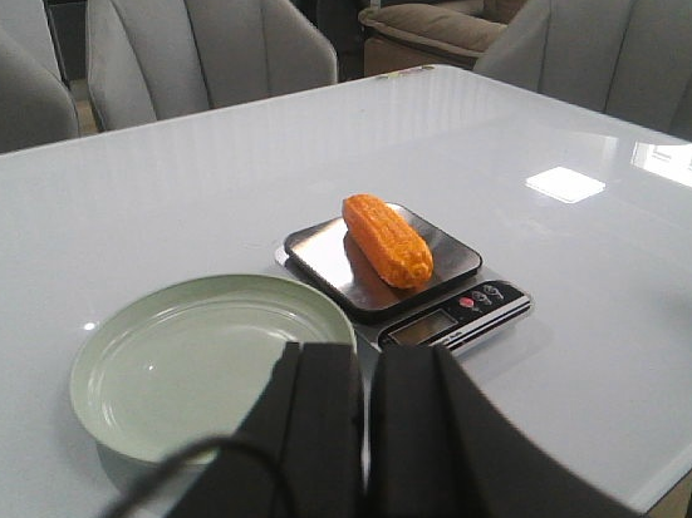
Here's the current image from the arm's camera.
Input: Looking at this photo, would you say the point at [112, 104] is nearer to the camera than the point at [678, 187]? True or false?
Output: false
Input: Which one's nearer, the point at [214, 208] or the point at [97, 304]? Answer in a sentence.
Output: The point at [97, 304] is nearer.
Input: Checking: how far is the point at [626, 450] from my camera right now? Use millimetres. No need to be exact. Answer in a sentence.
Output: It's 411 mm away.
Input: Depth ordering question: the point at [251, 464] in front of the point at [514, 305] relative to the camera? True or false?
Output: true
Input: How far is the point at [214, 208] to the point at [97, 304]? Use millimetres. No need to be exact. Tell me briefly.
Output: Around 188 mm, point to point.
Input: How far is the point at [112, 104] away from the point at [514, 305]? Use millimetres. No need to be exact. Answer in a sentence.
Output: I get 844 mm.
